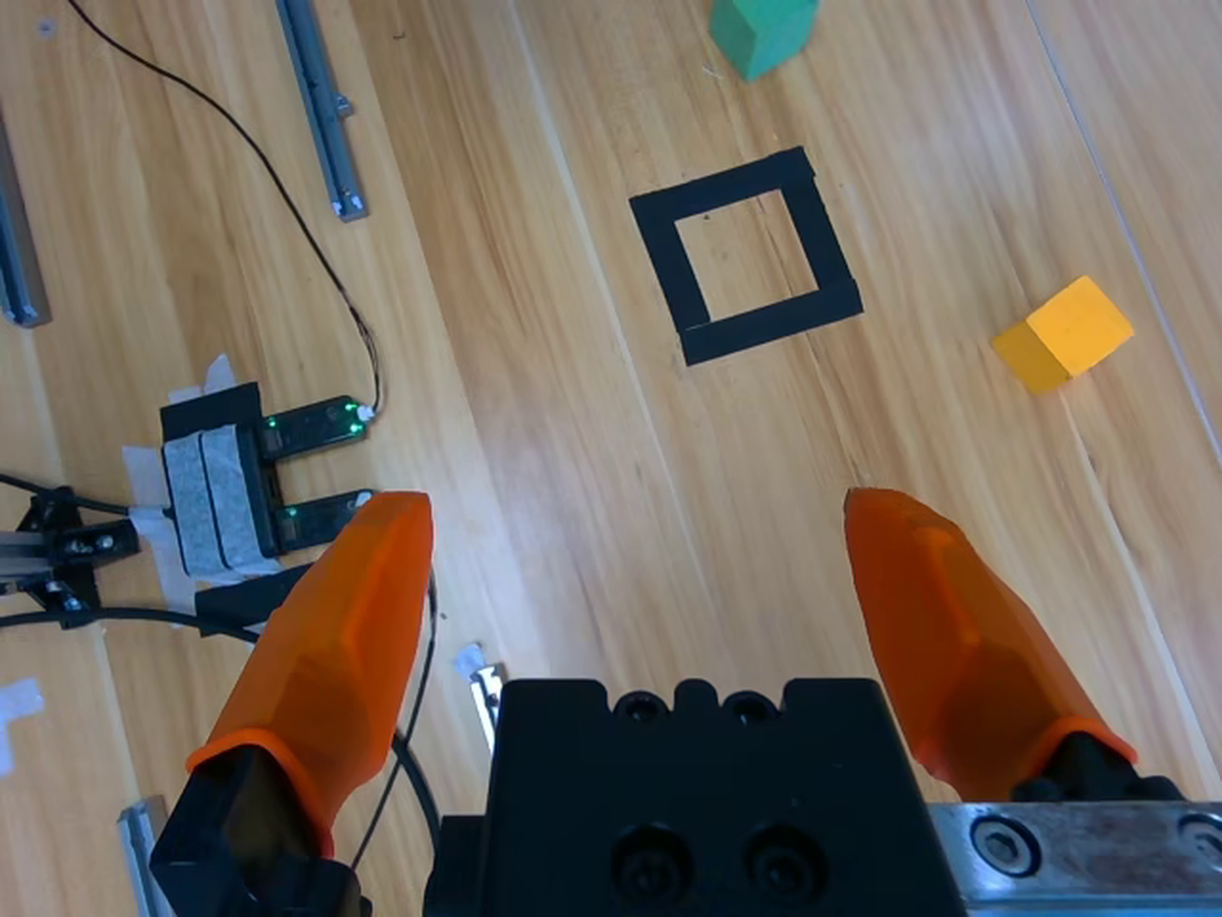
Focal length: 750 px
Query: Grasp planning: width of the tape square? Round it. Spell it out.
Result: Ten centimetres
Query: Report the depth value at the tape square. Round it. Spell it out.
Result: Forty-two centimetres
